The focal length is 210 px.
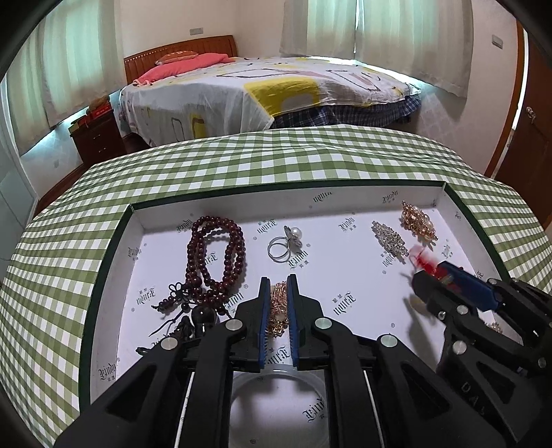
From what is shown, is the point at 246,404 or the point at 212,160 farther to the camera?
the point at 212,160

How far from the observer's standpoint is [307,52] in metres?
1.32

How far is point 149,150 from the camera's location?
367 millimetres

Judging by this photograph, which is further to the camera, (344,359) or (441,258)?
(441,258)

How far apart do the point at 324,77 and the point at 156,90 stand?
704 millimetres

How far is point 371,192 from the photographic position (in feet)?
0.59

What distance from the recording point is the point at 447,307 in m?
0.08

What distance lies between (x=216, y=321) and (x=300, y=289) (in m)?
0.06

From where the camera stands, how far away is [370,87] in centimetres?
71.1

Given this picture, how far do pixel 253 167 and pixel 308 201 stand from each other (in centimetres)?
10.2

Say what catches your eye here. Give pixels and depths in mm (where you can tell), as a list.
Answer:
- pearl ring (285,245)
- clear bangle (276,376)
- gold chain (278,310)
- crystal clip (390,238): 166 mm
- white-lined tray (286,188): 170 mm
- bed (269,90): 376 mm

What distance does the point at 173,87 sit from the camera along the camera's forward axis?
1.743ft

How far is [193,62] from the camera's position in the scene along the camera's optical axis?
1325 mm

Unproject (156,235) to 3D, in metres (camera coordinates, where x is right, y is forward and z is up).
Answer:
(-0.116, 0.176, -0.005)

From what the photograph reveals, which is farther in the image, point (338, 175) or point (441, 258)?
point (338, 175)

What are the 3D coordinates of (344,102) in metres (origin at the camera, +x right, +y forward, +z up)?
(0.206, 0.552, 0.403)

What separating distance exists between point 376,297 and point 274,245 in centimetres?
8.8

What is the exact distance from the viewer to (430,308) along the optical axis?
0.09m
